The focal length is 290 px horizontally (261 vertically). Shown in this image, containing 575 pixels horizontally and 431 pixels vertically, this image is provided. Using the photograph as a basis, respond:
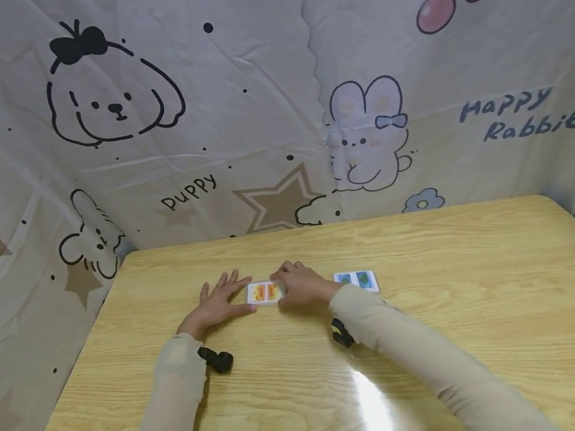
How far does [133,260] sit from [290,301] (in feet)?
1.45

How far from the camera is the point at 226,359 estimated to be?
0.48 metres

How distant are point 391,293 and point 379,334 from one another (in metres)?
0.19

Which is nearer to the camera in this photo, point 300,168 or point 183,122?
point 183,122

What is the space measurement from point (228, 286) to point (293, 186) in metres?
0.27

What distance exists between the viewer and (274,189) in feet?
2.06

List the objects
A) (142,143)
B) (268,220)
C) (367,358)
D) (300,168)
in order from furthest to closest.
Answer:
(268,220) → (300,168) → (142,143) → (367,358)

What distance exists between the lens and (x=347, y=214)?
0.70 metres

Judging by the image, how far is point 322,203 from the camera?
0.67 meters

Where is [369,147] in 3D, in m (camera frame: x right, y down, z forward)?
(0.155, -0.144, 0.571)

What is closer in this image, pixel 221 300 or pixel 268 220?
pixel 221 300

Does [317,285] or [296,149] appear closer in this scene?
[317,285]

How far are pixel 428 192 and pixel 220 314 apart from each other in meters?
0.52

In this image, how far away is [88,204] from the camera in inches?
25.11

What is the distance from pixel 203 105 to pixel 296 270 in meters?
0.37

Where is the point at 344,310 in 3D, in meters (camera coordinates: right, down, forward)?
(0.079, 0.148, 0.420)

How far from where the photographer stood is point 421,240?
2.090ft

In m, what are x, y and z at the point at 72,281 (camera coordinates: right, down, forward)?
(-0.427, 0.145, 0.557)

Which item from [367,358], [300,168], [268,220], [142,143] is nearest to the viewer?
[367,358]

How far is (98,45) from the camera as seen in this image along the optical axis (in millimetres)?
412

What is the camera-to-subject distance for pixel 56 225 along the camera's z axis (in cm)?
54.7

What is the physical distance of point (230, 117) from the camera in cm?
50.6

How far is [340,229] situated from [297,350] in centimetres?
30.9
